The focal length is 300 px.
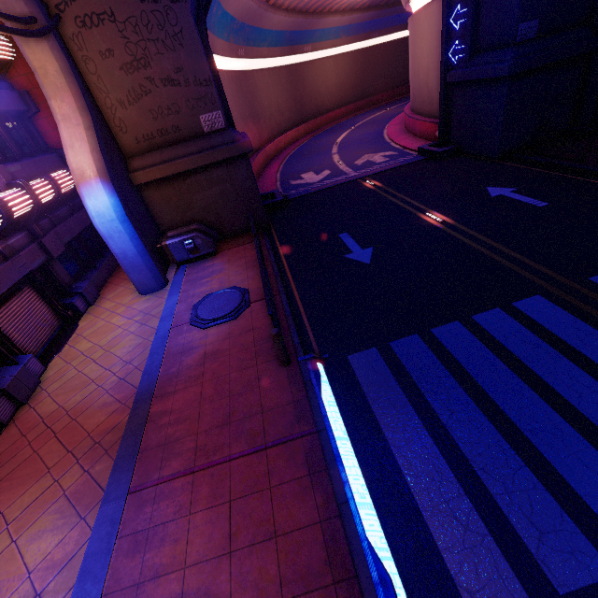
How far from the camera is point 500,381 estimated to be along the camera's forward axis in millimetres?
5805

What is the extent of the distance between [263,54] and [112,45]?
82.5 ft

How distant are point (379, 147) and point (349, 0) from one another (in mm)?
24730

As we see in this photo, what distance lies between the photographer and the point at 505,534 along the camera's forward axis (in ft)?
13.2

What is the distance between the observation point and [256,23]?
25672mm

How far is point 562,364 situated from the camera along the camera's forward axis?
5.78 metres

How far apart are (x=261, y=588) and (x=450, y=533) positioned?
8.88 feet

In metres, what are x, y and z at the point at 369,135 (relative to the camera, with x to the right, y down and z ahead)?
(6.98, -16.23, 29.59)

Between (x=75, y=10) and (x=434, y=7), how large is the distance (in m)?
19.4

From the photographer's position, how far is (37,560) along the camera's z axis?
16.3 ft

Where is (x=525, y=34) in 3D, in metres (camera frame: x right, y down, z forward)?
(10.01, -11.70, 13.20)

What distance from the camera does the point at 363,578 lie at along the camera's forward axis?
3871 millimetres

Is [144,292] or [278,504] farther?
[144,292]

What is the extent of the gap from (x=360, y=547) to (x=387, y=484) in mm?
1012

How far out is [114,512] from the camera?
529 cm

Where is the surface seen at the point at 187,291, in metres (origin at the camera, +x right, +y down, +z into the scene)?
(-4.26, -0.27, 11.40)

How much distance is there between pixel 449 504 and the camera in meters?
4.45

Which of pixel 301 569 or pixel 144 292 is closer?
pixel 301 569

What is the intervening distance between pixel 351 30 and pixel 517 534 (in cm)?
5495

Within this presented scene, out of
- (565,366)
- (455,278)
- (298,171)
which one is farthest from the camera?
(298,171)

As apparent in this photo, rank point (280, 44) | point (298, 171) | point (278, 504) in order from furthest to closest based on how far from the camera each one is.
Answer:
1. point (280, 44)
2. point (298, 171)
3. point (278, 504)

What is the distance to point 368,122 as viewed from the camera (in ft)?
118

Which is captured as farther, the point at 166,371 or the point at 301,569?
the point at 166,371
